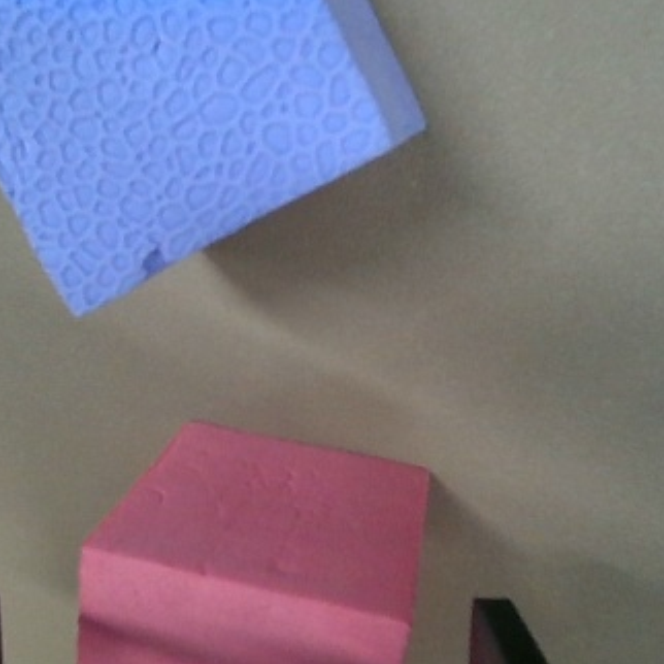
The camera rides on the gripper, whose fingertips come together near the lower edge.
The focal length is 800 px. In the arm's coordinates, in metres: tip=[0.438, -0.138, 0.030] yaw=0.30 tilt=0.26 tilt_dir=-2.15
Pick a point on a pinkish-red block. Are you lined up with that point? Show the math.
Pinkish-red block: pixel (250, 578)
Going straight down, the gripper lands at: (236, 636)
Offset right in the image ~ 0.008 m
Offset up in the image ~ 0.026 m
Image right, in the arm's axes = (cos(yaw), sin(yaw)) = (cos(0.30), sin(0.30)) = (0.955, 0.296)
Image up, in the arm's axes = (-sin(yaw), cos(yaw)) = (-0.296, 0.955)
Move = offset right * image right + offset up * image up = 0.008 * (0.955, 0.296) + 0.026 * (-0.296, 0.955) = (0.000, 0.027) m
Goal = tip + move = (0.438, -0.138) + (0.000, 0.027) = (0.438, -0.111) m
Distance to move = sqrt(0.000**2 + 0.027**2) = 0.027 m
Lined up (within 0.02 m)? 0.027 >= 0.02, so no
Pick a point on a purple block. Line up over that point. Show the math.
Purple block: pixel (145, 27)
Going straight down, the gripper lands at: (236, 636)
Offset right in the image ~ -0.003 m
Offset up in the image ~ 0.116 m
Image right, in the arm's axes = (cos(yaw), sin(yaw)) = (cos(0.30), sin(0.30)) = (0.955, 0.296)
Image up, in the arm's axes = (-sin(yaw), cos(yaw)) = (-0.296, 0.955)
Move = offset right * image right + offset up * image up = -0.003 * (0.955, 0.296) + 0.116 * (-0.296, 0.955) = (-0.037, 0.110) m
Goal = tip + move = (0.438, -0.138) + (-0.037, 0.110) = (0.401, -0.028) m
Distance to move = sqrt((-0.037)**2 + 0.110**2) = 0.116 m
Lined up to begin with (within 0.02 m)? 0.116 >= 0.02, so no
